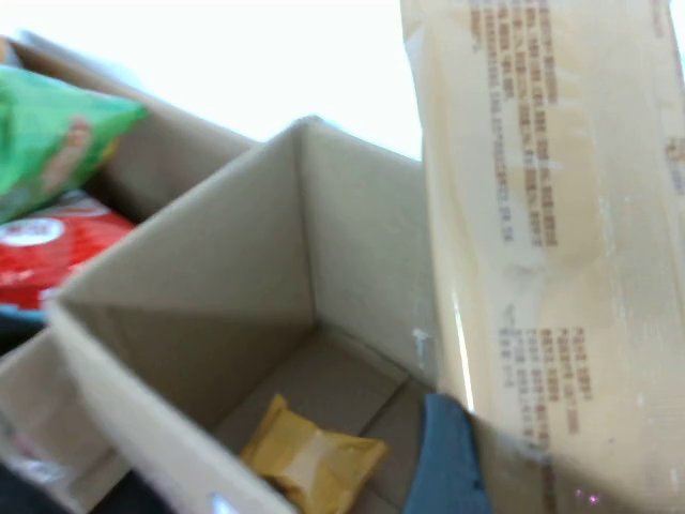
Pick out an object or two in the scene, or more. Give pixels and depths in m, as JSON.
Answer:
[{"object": "small yellow packet", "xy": [313, 464], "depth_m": 0.416}]

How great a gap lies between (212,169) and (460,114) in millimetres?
344

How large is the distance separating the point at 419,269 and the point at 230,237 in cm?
11.5

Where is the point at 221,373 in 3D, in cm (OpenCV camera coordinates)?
(-7.7, 6.5, 41.8)

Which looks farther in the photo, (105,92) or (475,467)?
(105,92)

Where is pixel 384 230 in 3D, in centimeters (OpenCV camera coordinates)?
(2.7, -2.5, 39.3)

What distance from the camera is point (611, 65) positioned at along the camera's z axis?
13.9 centimetres

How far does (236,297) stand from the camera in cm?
39.5

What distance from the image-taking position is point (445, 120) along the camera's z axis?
0.458 feet

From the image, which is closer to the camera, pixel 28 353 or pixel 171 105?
pixel 28 353

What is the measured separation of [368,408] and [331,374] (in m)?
0.039

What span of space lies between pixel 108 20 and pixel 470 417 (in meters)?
0.441

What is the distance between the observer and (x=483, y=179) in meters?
0.137

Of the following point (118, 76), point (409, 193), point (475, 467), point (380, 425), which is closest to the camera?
point (475, 467)

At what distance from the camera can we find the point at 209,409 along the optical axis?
42.6 cm

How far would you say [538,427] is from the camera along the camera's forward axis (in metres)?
0.125

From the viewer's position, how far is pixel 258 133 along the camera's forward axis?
0.444 meters

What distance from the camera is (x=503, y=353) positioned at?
5.06 inches
